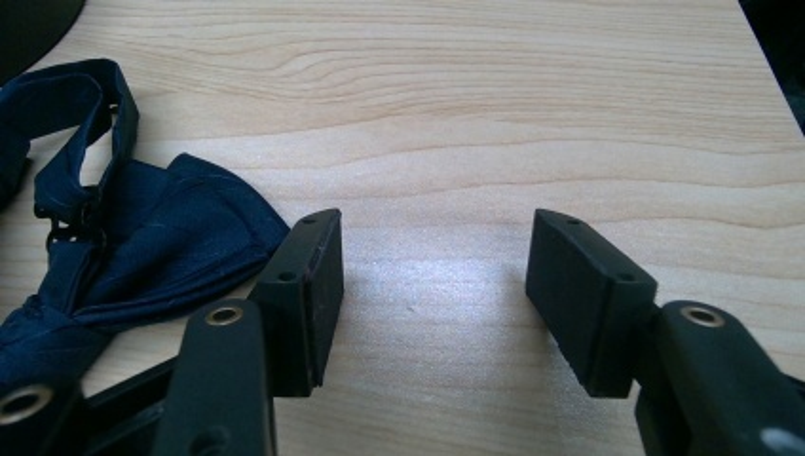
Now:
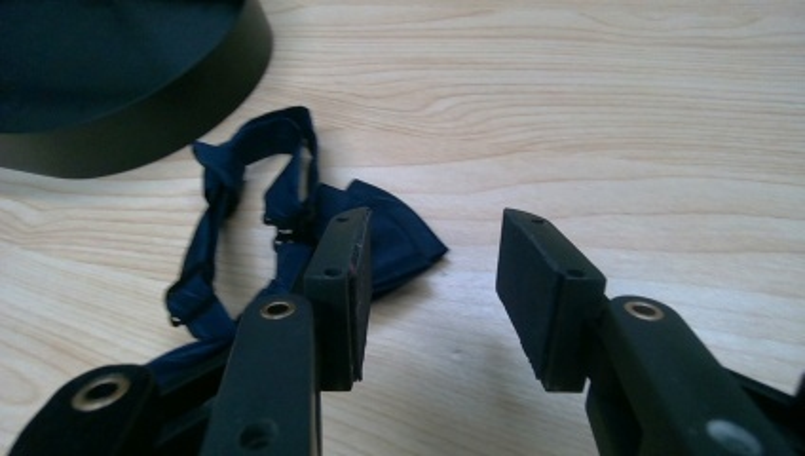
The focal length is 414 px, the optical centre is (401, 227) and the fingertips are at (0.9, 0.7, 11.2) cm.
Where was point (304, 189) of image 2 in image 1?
[103, 168]
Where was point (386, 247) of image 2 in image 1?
[213, 239]
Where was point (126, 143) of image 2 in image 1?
out of view
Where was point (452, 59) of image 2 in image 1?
[317, 11]
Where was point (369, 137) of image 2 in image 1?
[208, 102]
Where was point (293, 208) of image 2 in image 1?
[73, 193]
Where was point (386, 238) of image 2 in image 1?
[214, 227]
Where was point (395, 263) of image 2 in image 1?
[226, 258]
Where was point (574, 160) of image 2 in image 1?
[452, 124]
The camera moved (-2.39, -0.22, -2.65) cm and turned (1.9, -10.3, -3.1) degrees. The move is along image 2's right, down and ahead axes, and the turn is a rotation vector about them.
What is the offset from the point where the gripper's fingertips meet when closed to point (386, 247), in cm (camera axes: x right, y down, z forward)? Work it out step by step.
Same point in image 1: (213, 239)
Lens distortion: small
Corrected for the turn = (213, 239) rotated by (-1.9, 10.3, 3.1) degrees = (296, 244)
Shift in x = 296 - 386 = -90 px
Pixels from centre = 296 - 401 = -105 px
Depth = (focal length × move right - pixels from centre × move ahead) / shift = (414 × (-2.39) - (-105) × (-2.65)) / (-90) = (-989.46 - 278.25) / (-90) = -1267.71 / (-90) = 14.1 cm
Right of the camera = (x - centre x) × depth / focal length = (386 - 401) × 14.1 / 414 = -0.5 cm
Down from the camera = (y - centre y) × depth / focal length = (247 - 227) × 14.1 / 414 = 0.7 cm
Offset = (right, down, depth) - fingertips = (-0.5, 0.7, 14.1) - (0.9, 0.7, 11.2) = (-1.4, 0.0, 2.9) cm
If I closed now, would that point be between the fingertips? no
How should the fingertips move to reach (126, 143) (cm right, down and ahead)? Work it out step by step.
Same point in image 1: out of view, so can't triangulate
Depth ≈ 17.7 cm
Right of the camera = (x - centre x) × depth / focal length = (126 - 401) × 17.7 / 414 = -11.8 cm
Down from the camera = (y - centre y) × depth / focal length = (143 - 227) × 17.7 / 414 = -3.6 cm
Offset = (right, down, depth) - fingertips = (-11.8, -3.6, 17.7) - (0.9, 0.7, 11.2) = (-12.7, -4.3, 6.5) cm
If I closed now, would that point be between the fingertips? no
